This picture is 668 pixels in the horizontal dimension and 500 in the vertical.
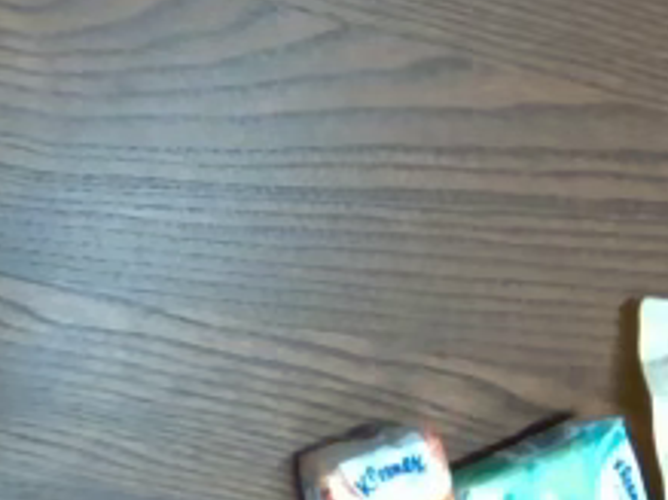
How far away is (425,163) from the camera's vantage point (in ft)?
1.371

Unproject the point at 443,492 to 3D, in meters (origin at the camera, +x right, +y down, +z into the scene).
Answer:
(0.038, 0.090, 0.383)

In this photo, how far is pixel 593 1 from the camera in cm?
45.4

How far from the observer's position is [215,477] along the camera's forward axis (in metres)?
0.377

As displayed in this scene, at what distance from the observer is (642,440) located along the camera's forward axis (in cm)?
45.0

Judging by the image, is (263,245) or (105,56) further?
(263,245)

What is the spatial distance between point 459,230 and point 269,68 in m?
0.102

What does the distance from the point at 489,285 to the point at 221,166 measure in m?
0.124

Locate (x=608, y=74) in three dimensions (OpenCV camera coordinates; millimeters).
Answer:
(109, -72, 456)

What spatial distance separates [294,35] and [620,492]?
0.217 meters

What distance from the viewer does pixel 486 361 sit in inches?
16.85

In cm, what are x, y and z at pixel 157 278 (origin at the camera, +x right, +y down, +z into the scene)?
(-6.6, 1.1, 36.8)

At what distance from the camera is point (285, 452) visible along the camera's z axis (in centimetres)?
38.9

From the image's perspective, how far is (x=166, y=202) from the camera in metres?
0.371

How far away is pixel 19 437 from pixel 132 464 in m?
0.044

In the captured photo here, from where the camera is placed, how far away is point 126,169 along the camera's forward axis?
1.195 ft

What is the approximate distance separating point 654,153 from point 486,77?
0.085 metres

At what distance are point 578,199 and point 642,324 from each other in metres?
0.059

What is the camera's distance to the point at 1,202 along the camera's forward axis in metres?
0.343
